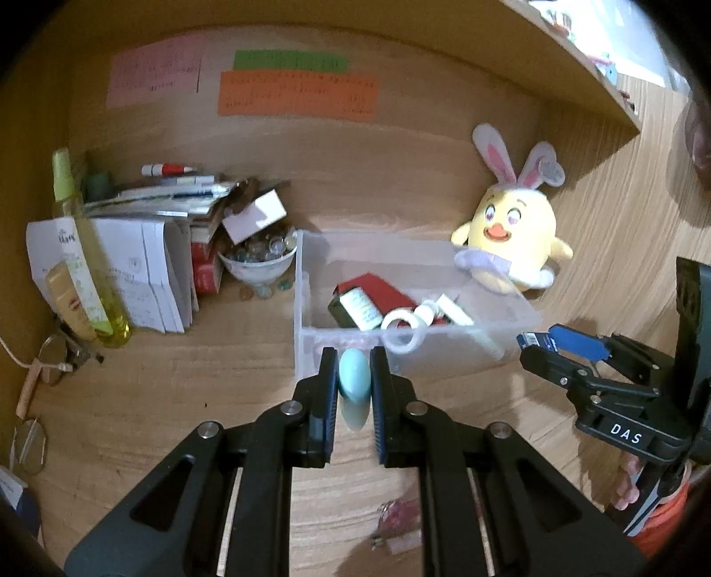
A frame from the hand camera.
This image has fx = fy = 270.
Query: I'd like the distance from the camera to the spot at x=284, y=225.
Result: 359 millimeters
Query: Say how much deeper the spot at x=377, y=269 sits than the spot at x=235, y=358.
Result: 113 millimeters
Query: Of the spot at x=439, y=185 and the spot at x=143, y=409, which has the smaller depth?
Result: the spot at x=143, y=409
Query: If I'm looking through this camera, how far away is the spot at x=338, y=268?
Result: 352 millimeters
